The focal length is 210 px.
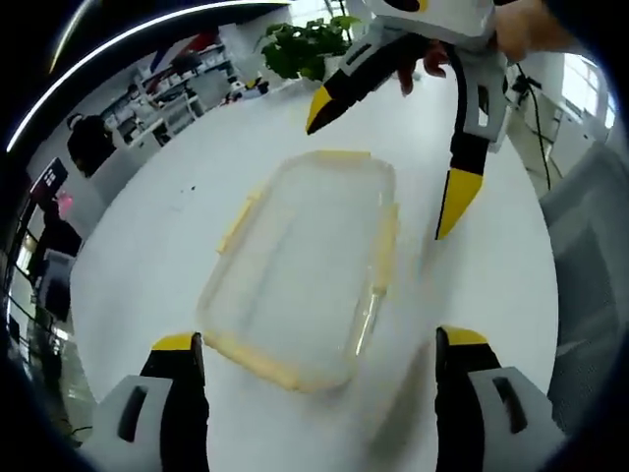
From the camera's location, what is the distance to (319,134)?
0.359 m

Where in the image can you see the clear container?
(300, 265)

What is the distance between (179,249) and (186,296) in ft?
0.279

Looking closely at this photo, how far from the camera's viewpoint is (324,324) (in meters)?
0.164

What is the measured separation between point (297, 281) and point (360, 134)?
0.919 ft

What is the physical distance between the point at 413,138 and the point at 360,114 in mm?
148

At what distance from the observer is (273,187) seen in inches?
11.16

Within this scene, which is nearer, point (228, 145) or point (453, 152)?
point (453, 152)

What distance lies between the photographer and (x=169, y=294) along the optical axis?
0.212 m

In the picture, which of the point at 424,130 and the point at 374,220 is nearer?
the point at 374,220

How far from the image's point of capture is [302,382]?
0.452 ft

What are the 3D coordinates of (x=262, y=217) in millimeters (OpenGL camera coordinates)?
(-71, 24, -253)

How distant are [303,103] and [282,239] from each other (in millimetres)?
464

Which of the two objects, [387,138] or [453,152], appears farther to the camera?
[387,138]

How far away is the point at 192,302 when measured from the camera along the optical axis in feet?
0.656

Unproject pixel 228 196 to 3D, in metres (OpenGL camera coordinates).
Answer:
(-0.141, 0.063, -0.298)

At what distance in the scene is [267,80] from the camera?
697 mm

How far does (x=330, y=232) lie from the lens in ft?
0.717
